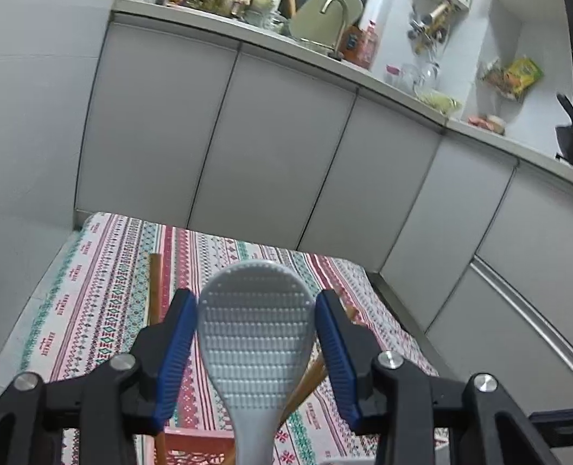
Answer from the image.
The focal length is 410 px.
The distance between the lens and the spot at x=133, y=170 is 93.4 cm.
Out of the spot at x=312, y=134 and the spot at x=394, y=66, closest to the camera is the spot at x=312, y=134.
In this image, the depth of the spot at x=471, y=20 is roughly 127.8 cm.
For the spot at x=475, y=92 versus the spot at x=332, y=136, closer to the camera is the spot at x=332, y=136.
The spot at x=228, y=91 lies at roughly 89.6 cm from the camera.
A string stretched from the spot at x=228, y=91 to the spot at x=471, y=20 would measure 138.4 cm.
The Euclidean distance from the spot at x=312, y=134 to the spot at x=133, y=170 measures 56.8 cm.
